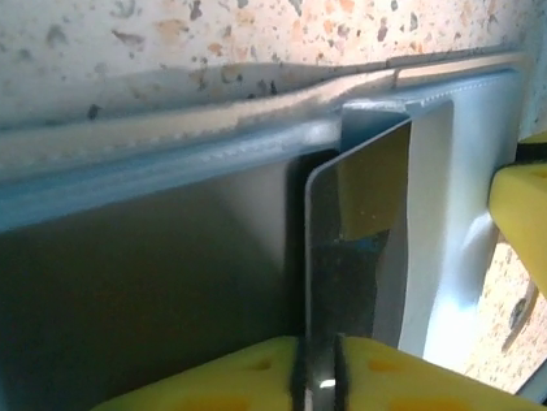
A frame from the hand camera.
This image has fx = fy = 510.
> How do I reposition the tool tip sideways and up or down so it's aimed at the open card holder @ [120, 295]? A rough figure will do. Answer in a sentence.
I'd say 3 cm to the left and 3 cm up.
